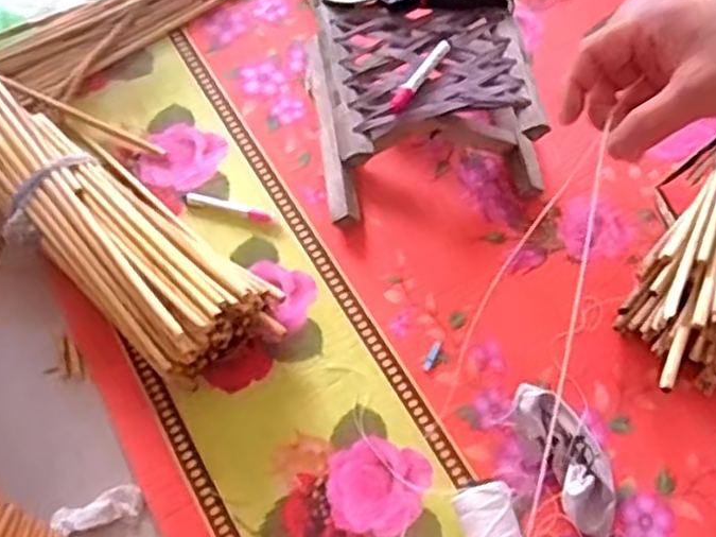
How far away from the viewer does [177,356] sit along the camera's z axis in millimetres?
776

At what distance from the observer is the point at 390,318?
856mm

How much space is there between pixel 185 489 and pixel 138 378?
0.429 ft

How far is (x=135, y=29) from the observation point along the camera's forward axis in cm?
105.0

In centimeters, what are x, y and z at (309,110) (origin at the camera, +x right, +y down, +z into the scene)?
(-6.2, -20.4, 98.1)

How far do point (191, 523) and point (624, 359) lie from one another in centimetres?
48.2

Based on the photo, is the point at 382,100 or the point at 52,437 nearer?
the point at 382,100

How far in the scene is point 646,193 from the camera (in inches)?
35.73

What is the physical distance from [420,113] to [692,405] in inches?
16.69

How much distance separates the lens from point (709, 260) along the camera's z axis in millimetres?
738

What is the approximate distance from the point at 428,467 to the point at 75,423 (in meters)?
0.449

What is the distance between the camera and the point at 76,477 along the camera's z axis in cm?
94.6

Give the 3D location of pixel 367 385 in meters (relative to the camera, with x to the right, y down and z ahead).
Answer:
(0.012, 0.126, 0.821)

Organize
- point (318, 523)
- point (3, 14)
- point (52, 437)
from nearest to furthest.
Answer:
point (318, 523)
point (52, 437)
point (3, 14)

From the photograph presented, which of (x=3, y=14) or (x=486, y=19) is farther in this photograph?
(x=3, y=14)

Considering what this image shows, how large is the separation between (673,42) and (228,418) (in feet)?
1.967

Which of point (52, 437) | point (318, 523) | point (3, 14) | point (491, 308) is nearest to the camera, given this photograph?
point (318, 523)

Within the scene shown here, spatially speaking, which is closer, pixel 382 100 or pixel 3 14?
pixel 382 100

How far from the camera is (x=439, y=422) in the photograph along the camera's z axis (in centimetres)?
79.9

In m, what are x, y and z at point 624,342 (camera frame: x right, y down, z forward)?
(0.293, 0.081, 0.814)

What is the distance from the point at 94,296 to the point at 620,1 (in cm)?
80.5

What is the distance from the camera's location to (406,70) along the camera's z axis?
0.797 metres

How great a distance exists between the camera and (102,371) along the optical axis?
842 mm
